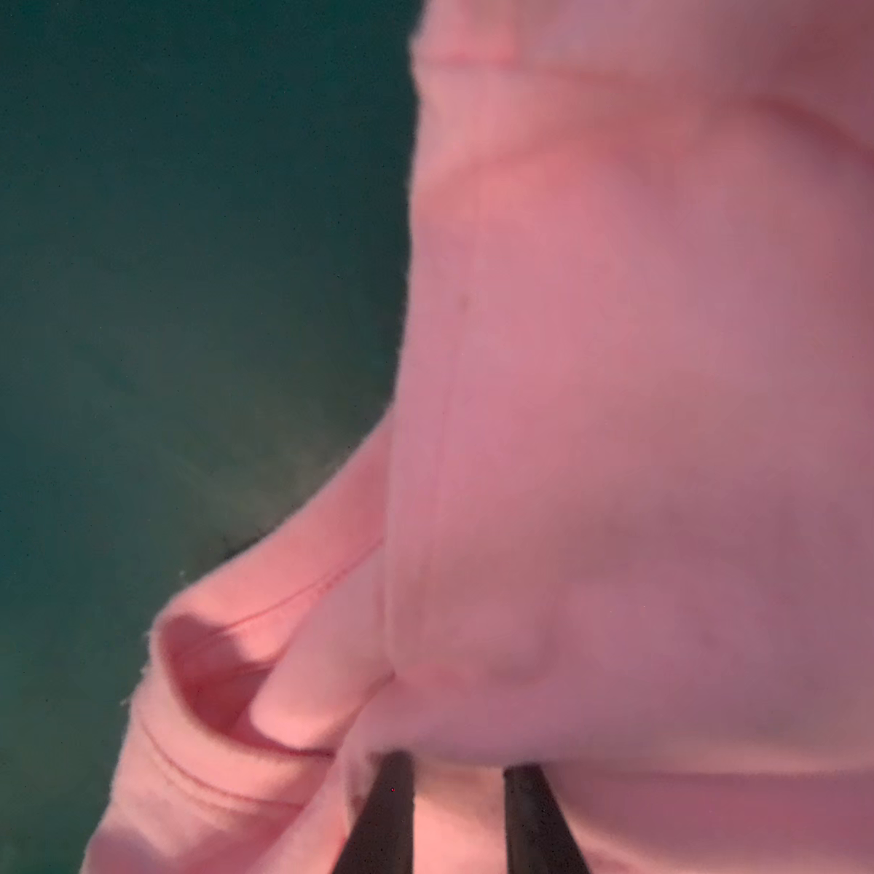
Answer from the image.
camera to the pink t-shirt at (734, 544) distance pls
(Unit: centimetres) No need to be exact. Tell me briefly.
Depth: 7 centimetres.
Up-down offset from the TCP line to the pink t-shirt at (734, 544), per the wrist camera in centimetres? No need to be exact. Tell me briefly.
It's 4 centimetres up.
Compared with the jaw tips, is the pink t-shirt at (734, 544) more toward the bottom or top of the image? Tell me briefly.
The pink t-shirt at (734, 544) is closer to the top edge than the jaw tips.
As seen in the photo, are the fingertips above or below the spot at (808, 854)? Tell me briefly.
In the photo, the fingertips are above the spot at (808, 854).
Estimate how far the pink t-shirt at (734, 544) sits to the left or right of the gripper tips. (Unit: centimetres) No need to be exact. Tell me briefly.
Something like 4 centimetres right.
